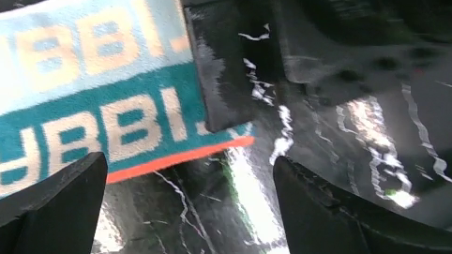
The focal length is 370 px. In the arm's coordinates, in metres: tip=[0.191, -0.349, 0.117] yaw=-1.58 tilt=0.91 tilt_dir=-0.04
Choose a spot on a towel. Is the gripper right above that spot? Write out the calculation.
Towel: at (8, 96)
Spot straight below the gripper: (185, 156)
Gap right in the picture ≈ -0.114 m
Gap up in the picture ≈ 0.037 m
Picture right, in the arm's axes = (cos(yaw), sin(yaw)) = (cos(-1.58), sin(-1.58)) = (-0.009, -1.000)
Picture up, in the arm's axes = (-sin(yaw), cos(yaw)) = (1.000, -0.009)
Move = gap right × picture right + gap up × picture up = -0.114 × (-0.009, -1.000) + 0.037 × (1.000, -0.009) = (0.038, 0.114) m
New position = tip + move = (0.191, -0.349) + (0.038, 0.114) = (0.229, -0.235) m
Distance to move = √(0.038² + 0.114²) = 0.120 m
Lined up (within 0.02 m)? 0.120 ≥ 0.02, so no
